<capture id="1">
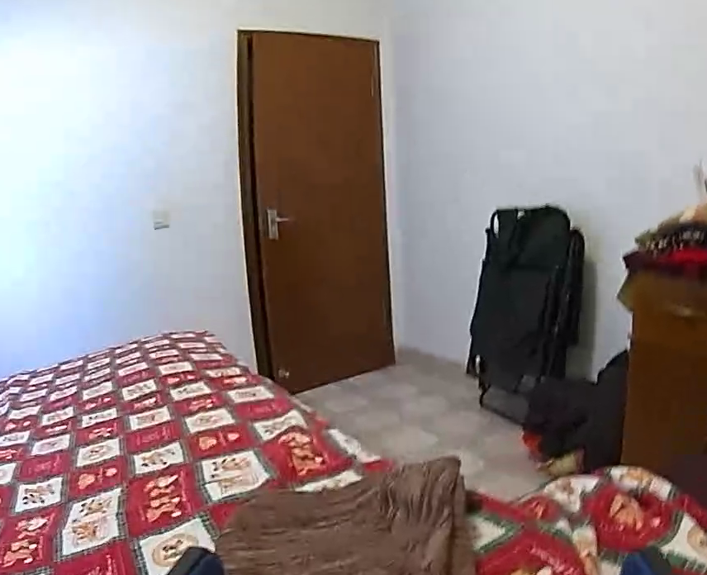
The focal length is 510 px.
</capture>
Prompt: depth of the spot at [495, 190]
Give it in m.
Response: 2.11 m.

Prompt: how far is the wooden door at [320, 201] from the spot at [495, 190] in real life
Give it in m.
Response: 0.92 m.

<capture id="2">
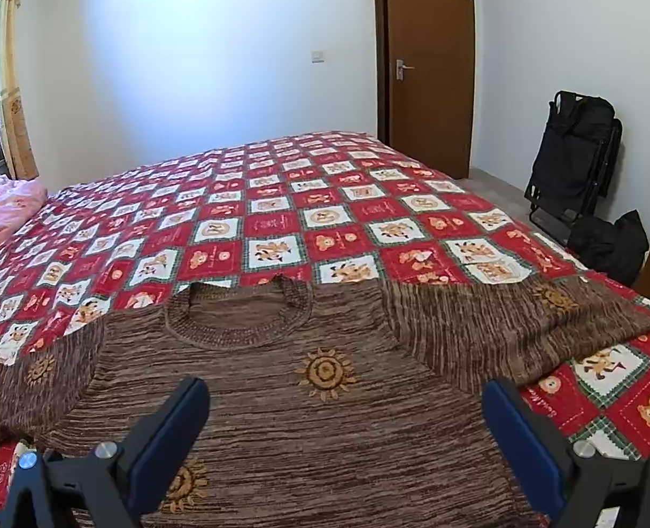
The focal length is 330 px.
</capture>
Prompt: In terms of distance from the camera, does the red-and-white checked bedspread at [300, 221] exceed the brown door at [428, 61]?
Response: No.

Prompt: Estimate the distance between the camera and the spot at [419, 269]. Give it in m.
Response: 0.34 m.

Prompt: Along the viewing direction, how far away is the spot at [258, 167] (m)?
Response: 0.78 m.

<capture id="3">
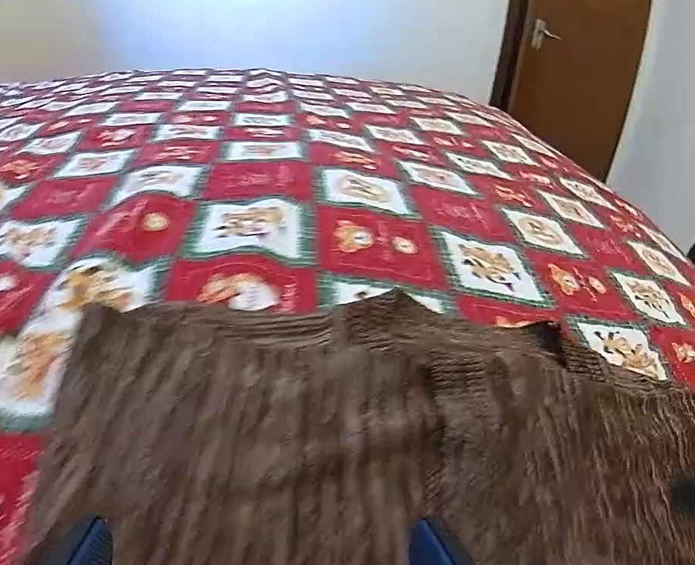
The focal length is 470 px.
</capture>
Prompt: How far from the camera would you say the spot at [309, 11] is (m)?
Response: 1.49 m.

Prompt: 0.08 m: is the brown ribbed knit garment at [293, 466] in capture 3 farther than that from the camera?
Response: Yes.

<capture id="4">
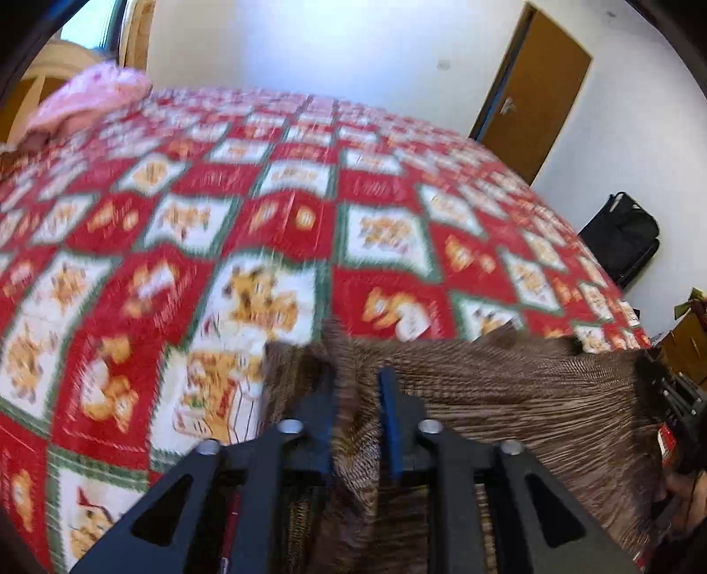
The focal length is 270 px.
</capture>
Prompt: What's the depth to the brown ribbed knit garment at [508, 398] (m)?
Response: 0.13 m.

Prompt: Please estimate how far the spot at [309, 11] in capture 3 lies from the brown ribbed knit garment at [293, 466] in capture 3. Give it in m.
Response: 1.71 m.

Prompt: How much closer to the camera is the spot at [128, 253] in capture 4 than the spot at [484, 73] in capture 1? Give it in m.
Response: 1.94 m.

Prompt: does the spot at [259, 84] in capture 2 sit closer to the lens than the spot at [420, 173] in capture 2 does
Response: No.

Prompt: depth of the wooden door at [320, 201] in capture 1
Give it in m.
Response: 2.62 m.

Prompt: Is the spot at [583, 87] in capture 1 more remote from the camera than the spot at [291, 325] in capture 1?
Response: No.

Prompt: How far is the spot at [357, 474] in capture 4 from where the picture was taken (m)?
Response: 0.09 m.

